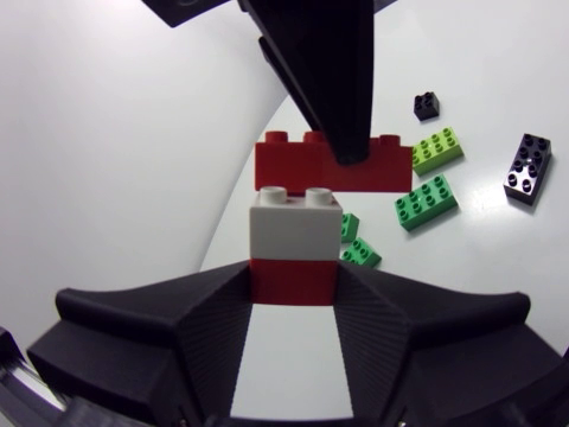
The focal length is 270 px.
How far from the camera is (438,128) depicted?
0.29 m

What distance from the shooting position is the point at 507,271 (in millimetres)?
163

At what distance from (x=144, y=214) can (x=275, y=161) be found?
612 millimetres

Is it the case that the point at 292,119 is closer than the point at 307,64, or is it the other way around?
the point at 307,64

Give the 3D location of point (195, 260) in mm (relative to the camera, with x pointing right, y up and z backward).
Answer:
(-236, -126, -677)

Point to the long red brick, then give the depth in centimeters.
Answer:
(381, 170), 10.1 centimeters

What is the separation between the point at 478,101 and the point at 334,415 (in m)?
0.40

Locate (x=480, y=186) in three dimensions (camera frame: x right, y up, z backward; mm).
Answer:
(195, 23, -216)

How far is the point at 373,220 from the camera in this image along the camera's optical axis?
31.4 centimetres

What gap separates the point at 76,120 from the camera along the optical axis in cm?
49.8

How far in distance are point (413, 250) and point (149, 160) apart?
2.073 feet

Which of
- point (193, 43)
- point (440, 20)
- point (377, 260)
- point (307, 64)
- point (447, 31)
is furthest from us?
point (193, 43)

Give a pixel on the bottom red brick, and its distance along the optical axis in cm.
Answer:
(294, 288), 9.9 cm

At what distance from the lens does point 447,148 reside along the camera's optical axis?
247 mm

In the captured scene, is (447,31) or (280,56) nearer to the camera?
(280,56)

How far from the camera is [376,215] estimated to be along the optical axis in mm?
314

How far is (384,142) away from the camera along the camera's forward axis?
0.326 feet

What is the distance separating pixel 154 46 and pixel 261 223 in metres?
0.84

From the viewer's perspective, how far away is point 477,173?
0.22 meters
